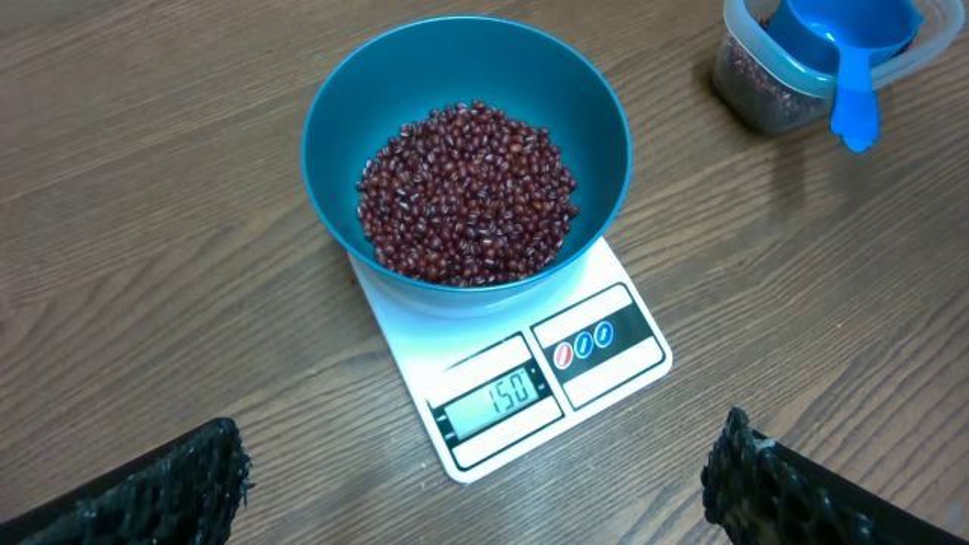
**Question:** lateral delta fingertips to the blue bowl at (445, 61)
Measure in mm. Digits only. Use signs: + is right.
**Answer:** -25

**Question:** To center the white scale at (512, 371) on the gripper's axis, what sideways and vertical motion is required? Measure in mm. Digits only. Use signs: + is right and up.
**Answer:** (+15, -107)

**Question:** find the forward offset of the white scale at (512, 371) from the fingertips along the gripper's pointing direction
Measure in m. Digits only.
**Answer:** 0.164

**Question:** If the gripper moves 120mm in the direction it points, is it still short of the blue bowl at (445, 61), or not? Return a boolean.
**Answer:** True

